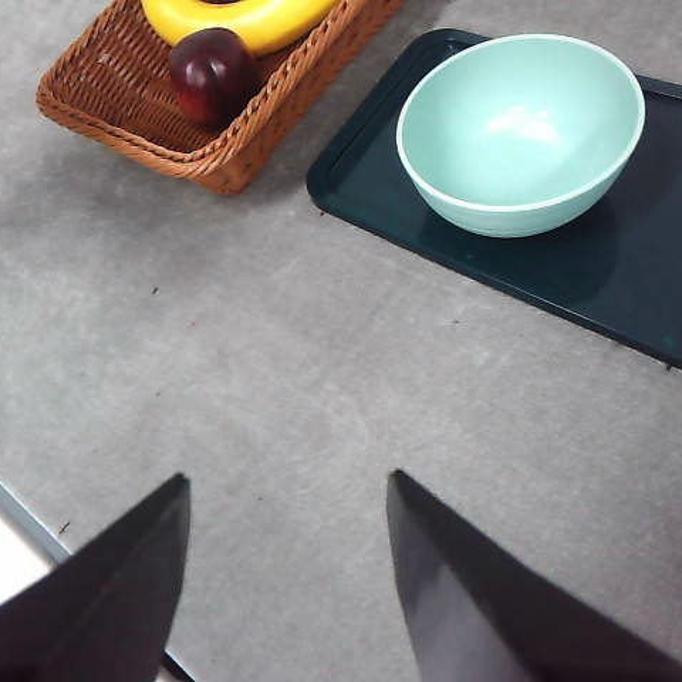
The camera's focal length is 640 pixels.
direction to move the dark tray located at (635, 270) to reach the teal bowl located at (519, 131), left or right: left
Looking at the image, the dark tray located at (635, 270) is positioned relative to the teal bowl located at (519, 131) in this vertical direction: down.
